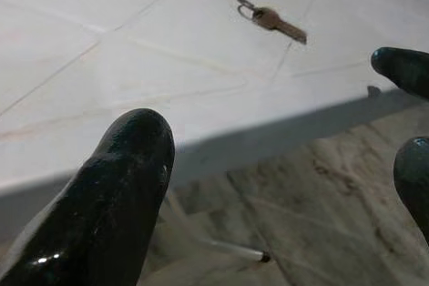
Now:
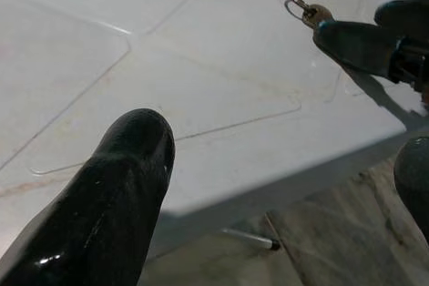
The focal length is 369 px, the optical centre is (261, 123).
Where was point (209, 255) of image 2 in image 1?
[201, 269]
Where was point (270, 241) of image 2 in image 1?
[260, 253]
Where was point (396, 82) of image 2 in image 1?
moved
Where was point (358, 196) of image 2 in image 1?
[347, 206]
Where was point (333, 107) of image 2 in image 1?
[274, 85]
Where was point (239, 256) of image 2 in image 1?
[230, 269]
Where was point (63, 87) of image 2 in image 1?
[42, 67]
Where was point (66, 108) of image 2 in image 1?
[45, 82]
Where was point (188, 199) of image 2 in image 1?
hidden
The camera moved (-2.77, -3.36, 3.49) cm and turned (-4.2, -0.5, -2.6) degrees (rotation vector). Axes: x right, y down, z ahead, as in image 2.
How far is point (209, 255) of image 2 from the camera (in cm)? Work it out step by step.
In image 1: (201, 269)
Lens distortion: small
Without the rotation = (201, 269) rotated by (4.2, 0.5, 2.6) degrees = (200, 236)
Parallax in y = 236 - 255 = -19 px
Pixels from centre = 236 - 123 = 113 px
Depth = (focal length × move down - pixels from centre × move ahead) / parallax = (369 × (-3.36) - 113 × 3.49) / (-19) = (-1239.84 - 394.37) / (-19) = -1634.21 / (-19) = 86.0 cm
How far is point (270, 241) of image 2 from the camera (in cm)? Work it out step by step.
In image 1: (260, 253)
Lens distortion: small
Without the rotation = (260, 253) rotated by (4.2, 0.5, 2.6) degrees = (258, 223)
Parallax in y = 223 - 241 = -18 px
Pixels from centre = 223 - 123 = 100 px
Depth = (focal length × move down - pixels from centre × move ahead) / parallax = (369 × (-3.36) - 100 × 3.49) / (-18) = (-1239.84 - 349) / (-18) = -1588.84 / (-18) = 88.3 cm
